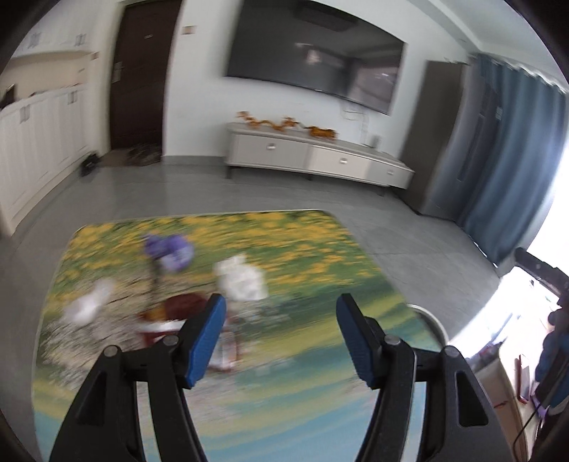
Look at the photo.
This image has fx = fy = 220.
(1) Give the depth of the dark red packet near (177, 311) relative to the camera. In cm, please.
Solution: 21.3 centimetres
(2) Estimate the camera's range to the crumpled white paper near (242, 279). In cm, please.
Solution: 29.4 centimetres
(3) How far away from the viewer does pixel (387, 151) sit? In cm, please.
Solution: 208.5 centimetres
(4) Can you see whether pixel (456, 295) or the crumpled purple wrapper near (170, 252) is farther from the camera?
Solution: pixel (456, 295)
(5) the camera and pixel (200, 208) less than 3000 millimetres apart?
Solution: yes
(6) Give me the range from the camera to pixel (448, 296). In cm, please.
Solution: 105.5 centimetres
